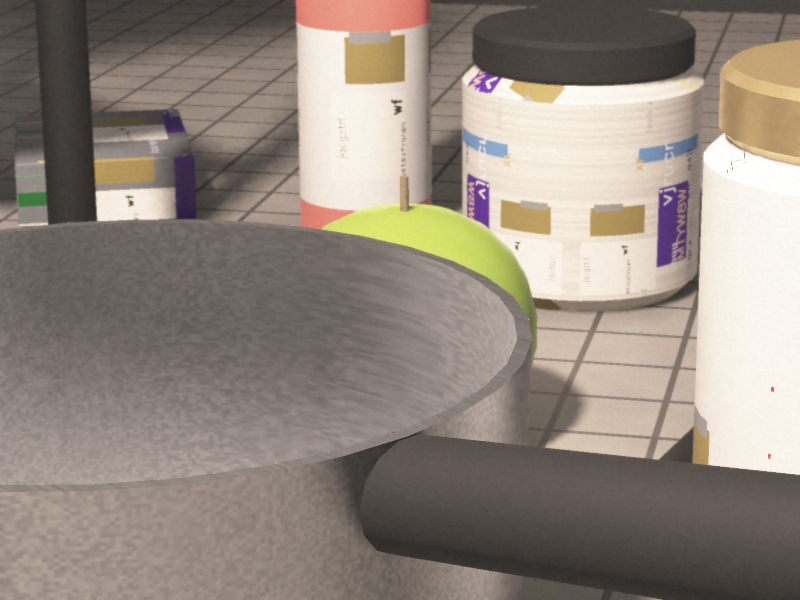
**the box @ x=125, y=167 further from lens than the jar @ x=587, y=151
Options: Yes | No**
Yes

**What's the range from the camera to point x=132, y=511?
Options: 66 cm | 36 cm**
36 cm

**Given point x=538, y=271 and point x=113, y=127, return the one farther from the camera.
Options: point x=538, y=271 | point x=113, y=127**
point x=113, y=127

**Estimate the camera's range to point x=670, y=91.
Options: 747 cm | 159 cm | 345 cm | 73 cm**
73 cm

